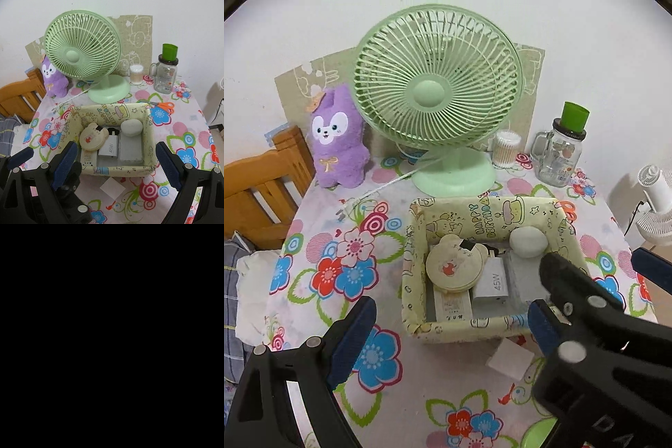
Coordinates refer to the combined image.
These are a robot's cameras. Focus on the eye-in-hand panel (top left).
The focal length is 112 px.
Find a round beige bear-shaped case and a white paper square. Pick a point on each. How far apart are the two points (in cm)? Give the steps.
Round beige bear-shaped case: at (92, 138), depth ≈ 27.7 cm
White paper square: at (112, 189), depth ≈ 20.8 cm
Gap across the image ≈ 11.8 cm
Depth gap = 27.7 - 20.8 = 6.9 cm
Total distance = √(gap across the image² + depth gap²) = √(11.8² + 6.9²) = 13.7 cm
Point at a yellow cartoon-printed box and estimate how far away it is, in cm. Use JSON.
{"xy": [117, 170], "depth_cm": 16.9}
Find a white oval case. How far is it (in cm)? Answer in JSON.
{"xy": [131, 127], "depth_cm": 26.9}
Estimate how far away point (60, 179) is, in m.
0.070
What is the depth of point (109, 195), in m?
0.199
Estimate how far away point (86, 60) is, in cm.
23.4
